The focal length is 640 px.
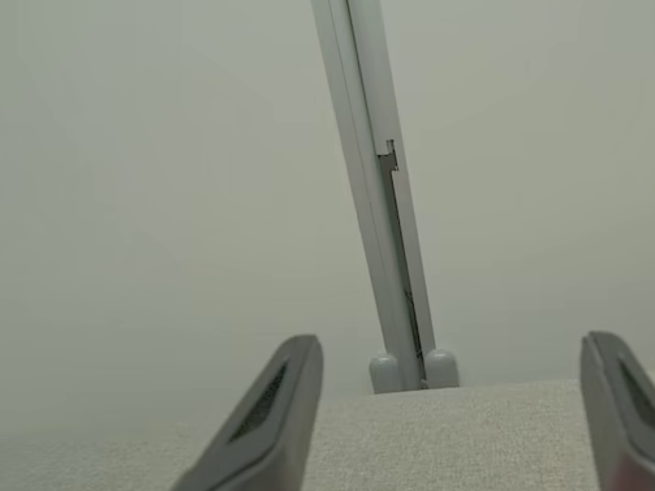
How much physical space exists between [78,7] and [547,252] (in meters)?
0.586

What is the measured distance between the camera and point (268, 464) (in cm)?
8.5

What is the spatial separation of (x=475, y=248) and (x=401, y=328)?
0.140 meters

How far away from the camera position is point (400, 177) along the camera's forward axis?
0.733m

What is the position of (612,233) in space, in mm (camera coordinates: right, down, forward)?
(321, -15, 687)

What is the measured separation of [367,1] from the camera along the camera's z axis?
69.5cm

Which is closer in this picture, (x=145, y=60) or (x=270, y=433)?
(x=270, y=433)

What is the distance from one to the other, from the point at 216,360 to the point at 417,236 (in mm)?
311

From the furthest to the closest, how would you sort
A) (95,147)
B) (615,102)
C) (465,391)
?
(95,147) > (615,102) > (465,391)

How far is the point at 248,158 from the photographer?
772 millimetres

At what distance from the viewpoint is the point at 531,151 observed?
68.7cm

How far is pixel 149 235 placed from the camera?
826mm

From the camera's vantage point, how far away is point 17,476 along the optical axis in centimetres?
47.2

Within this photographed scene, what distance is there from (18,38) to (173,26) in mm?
184

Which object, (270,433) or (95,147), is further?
(95,147)

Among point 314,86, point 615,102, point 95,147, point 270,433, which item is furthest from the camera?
point 95,147

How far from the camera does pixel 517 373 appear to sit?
755 millimetres

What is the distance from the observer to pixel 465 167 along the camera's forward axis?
2.331ft

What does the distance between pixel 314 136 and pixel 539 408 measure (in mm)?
440

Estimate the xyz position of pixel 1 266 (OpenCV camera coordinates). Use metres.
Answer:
(-0.406, 0.029, 0.887)

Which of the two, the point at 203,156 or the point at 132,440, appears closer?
the point at 132,440

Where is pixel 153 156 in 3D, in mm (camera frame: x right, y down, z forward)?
(-198, -101, 798)

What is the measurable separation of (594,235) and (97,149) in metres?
0.586
